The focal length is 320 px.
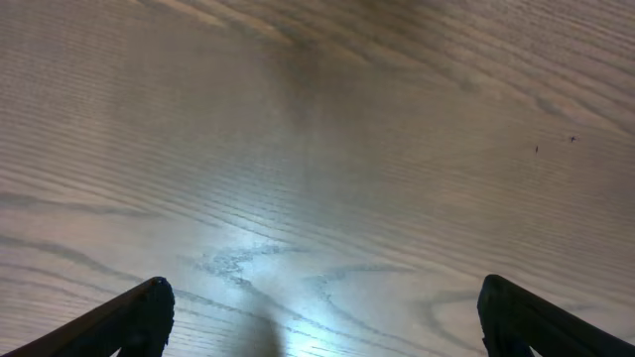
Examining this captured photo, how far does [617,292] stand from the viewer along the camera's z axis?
1.102 feet

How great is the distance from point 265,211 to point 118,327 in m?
0.234

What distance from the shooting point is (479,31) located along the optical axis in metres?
0.300

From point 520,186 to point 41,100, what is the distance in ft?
1.488

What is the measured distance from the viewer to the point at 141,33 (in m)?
0.282

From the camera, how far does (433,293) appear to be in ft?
1.060

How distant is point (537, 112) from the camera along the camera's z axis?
1.020ft

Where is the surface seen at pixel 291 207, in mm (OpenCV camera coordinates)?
(-27, 27, 305)

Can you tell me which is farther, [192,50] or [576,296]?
[576,296]

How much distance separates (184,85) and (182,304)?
0.206 m

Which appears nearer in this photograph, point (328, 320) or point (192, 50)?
point (192, 50)

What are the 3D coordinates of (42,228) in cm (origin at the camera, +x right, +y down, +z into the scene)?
(-25.5, 4.6, 29.2)

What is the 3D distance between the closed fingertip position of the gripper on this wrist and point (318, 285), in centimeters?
23.0

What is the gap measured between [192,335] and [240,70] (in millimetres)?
257

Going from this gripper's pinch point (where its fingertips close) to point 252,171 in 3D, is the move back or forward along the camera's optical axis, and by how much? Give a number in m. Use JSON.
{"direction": "forward", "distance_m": 0.204}

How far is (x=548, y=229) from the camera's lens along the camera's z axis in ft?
1.062

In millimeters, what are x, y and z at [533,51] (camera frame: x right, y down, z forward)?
(204, -122, 305)

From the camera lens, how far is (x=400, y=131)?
30.4 centimetres

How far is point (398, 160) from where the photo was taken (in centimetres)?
30.7

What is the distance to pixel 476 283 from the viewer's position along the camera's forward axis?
1.066 ft

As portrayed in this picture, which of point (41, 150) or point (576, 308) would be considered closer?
point (41, 150)

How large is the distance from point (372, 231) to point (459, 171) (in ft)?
0.338

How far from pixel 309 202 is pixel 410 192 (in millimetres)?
98

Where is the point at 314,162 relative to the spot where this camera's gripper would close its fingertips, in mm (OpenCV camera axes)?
(-5, -49, 207)

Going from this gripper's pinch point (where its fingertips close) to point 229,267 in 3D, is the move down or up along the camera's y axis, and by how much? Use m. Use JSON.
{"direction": "down", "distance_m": 0.051}
